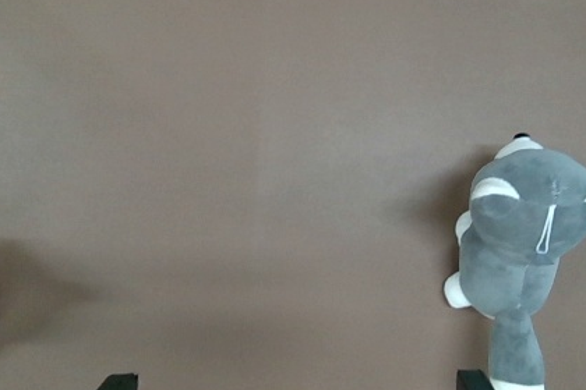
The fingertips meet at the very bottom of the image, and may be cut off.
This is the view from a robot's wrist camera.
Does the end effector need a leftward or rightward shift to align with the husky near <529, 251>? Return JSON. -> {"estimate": "right"}
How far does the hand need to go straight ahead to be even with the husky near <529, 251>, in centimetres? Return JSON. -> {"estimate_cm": 33.6}
